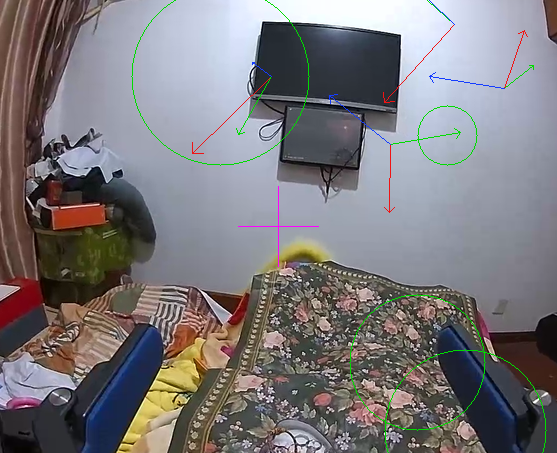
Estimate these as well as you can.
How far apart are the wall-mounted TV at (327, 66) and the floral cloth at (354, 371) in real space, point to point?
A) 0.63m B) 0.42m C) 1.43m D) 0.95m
C)
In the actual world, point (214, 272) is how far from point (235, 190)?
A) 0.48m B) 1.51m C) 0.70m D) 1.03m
A)
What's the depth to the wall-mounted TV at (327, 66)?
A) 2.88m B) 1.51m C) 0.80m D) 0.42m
B)
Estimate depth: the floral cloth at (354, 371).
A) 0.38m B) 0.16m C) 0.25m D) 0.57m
D)
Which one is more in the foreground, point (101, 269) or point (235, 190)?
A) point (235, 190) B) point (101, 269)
B)
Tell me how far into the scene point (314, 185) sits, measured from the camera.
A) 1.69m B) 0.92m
A)
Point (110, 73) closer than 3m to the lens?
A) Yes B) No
A)
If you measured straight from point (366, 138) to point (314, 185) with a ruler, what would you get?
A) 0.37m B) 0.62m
A)
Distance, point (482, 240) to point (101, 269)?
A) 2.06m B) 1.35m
A)
